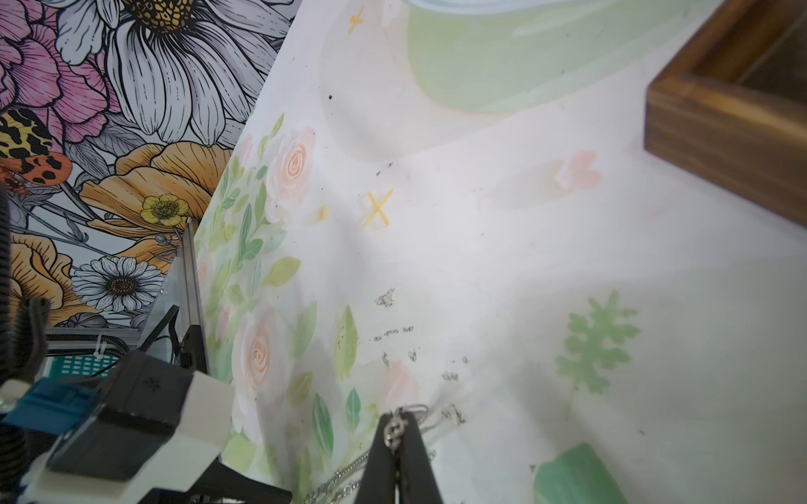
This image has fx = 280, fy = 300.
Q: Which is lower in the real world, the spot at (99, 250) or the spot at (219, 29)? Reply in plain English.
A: It's the spot at (219, 29).
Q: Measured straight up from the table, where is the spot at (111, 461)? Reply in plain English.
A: Its height is 10.9 cm.
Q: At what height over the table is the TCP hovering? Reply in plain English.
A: I'd estimate 5.4 cm.
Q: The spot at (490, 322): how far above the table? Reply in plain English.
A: Its height is 0.0 cm.
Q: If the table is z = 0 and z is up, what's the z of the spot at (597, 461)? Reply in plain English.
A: Its height is 0.0 cm.
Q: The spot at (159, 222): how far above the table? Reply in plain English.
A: It's 3.9 cm up.
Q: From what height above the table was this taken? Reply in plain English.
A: It's 13.6 cm up.
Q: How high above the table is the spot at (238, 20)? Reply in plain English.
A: It's 4.2 cm up.
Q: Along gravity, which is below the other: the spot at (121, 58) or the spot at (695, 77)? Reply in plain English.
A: It's the spot at (695, 77).
